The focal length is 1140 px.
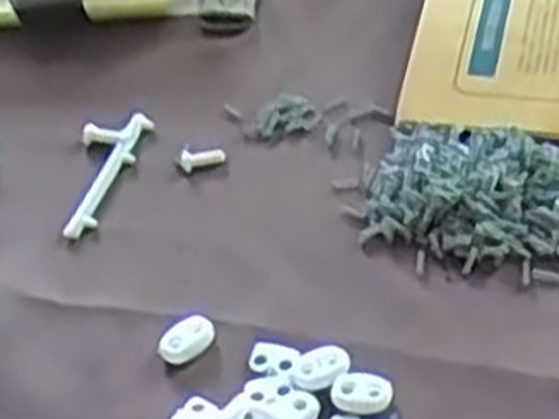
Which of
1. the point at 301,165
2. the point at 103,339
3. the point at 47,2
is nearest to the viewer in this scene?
the point at 103,339

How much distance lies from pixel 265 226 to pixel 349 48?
0.401 feet

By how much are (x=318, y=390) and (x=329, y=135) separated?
14.2 centimetres

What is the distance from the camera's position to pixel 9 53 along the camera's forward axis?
0.60 meters

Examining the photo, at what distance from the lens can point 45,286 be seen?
0.49 metres

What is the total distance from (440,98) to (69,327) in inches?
7.62

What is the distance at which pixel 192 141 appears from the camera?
539 millimetres

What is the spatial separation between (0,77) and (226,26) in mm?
116

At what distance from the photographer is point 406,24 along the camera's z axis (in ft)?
1.87

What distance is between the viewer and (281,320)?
460 millimetres

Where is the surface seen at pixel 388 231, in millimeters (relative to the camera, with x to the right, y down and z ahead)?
(46, 9, 479)

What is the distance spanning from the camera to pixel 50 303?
484 millimetres

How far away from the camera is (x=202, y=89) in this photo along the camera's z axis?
565 millimetres

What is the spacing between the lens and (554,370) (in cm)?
42.4

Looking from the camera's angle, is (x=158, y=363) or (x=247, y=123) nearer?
(x=158, y=363)

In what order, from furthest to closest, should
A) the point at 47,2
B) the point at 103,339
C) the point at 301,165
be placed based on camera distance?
the point at 47,2 → the point at 301,165 → the point at 103,339

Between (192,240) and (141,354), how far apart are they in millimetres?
61

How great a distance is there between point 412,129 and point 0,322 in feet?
0.64

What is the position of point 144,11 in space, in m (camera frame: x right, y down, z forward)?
(-0.071, -0.105, 0.611)

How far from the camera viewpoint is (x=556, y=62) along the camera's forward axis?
1.718 ft

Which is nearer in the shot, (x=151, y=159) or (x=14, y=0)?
(x=151, y=159)

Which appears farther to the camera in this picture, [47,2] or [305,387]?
[47,2]

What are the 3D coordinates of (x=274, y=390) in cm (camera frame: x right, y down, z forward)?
(-0.2, 6.8, 43.3)
